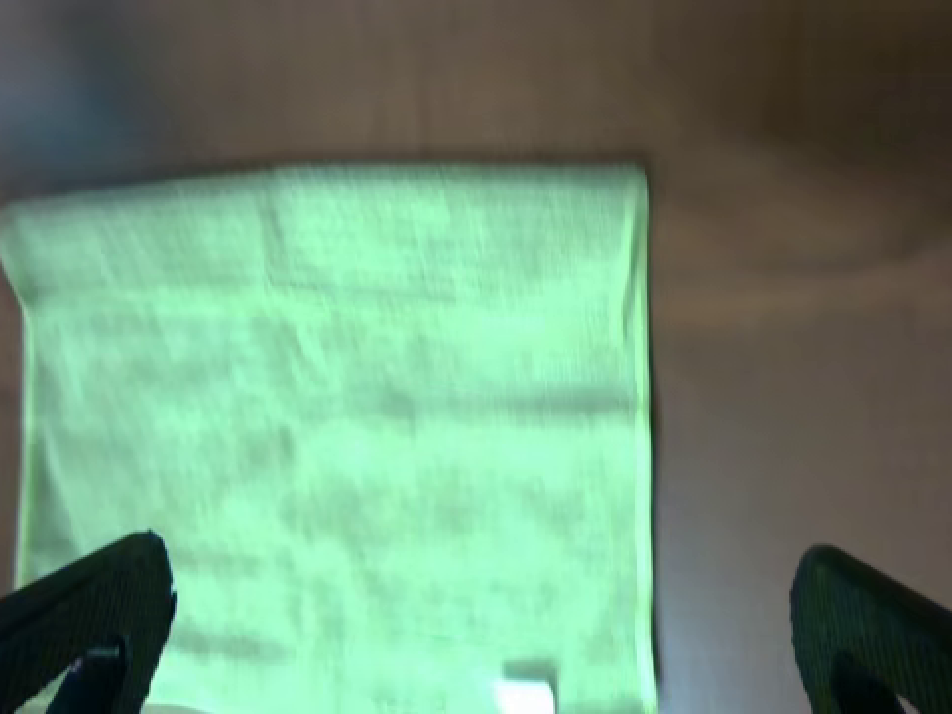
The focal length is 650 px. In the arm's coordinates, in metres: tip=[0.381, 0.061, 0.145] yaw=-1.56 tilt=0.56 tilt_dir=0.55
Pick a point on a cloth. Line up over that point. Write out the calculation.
Cloth: pixel (338, 340)
Going straight down, the gripper lands at: (604, 464)
Gap right in the image ≈ -0.112 m
Gap up in the image ≈ 0.048 m
Image right, in the arm's axes = (cos(yaw), sin(yaw)) = (cos(-1.56), sin(-1.56)) = (0.011, -1.000)
Image up, in the arm's axes = (-sin(yaw), cos(yaw)) = (1.000, 0.011)
Move = gap right · image right + gap up · image up = -0.112 · (0.011, -1.000) + 0.048 · (1.000, 0.011) = (0.047, 0.113) m
Target = tip + move = (0.381, 0.061) + (0.047, 0.113) = (0.428, 0.174) m
Distance to move = √(0.047² + 0.113²) = 0.122 m
Lined up to begin with (within 0.02 m)? 0.122 ≥ 0.02, so no
